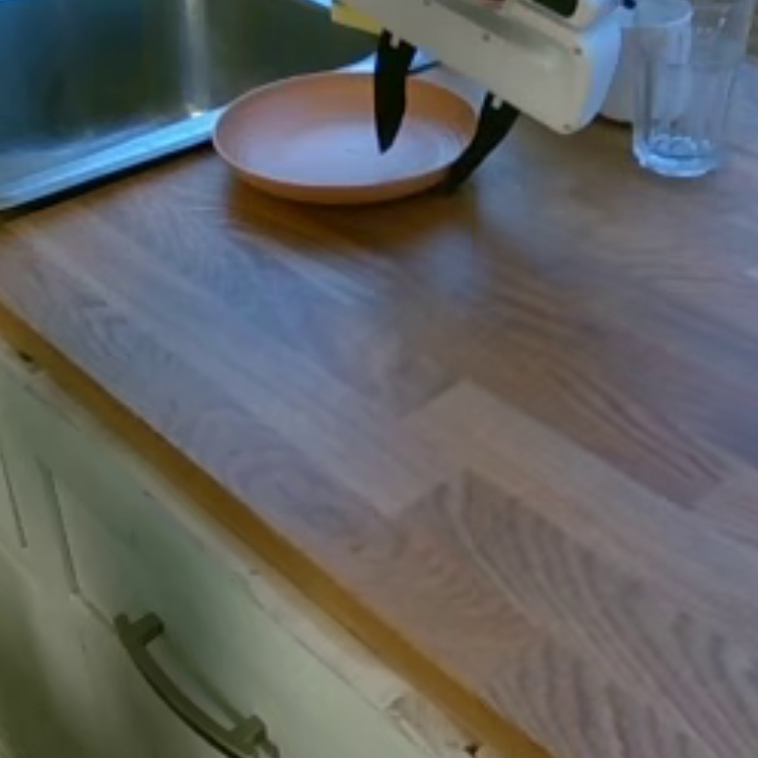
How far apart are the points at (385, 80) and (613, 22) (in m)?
0.170
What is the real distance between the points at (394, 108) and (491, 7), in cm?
11.8
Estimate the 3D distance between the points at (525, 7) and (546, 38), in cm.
2.7
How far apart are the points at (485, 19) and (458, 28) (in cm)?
2.0
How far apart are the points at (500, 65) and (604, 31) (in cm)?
7.1
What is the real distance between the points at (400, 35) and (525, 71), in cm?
9.6
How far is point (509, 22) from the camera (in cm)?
72.9
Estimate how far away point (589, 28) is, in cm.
68.6
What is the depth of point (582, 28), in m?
0.687
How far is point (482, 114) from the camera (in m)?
0.778
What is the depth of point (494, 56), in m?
0.743
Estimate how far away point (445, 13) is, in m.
0.747
